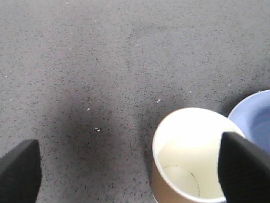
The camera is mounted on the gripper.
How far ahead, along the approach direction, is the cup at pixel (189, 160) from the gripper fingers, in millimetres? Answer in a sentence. The approach depth from the fingertips to the cup at pixel (189, 160) is about 180 millimetres.
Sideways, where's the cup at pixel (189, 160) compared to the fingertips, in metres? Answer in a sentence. Laterally, the cup at pixel (189, 160) lies away from the gripper tips by 0.076 metres right.
